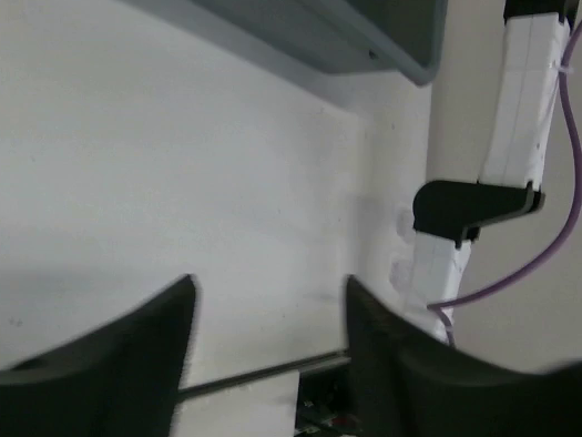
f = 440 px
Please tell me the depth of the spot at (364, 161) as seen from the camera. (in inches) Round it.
Approximately 27 inches.
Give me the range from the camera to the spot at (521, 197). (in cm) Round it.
Close to 45 centimeters.
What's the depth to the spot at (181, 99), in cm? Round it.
Around 42 centimeters.
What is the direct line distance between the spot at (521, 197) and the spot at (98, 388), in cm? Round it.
I get 47 centimeters.
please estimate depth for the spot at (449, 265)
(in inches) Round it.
20 inches or so.
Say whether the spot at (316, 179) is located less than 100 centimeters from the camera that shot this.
Yes
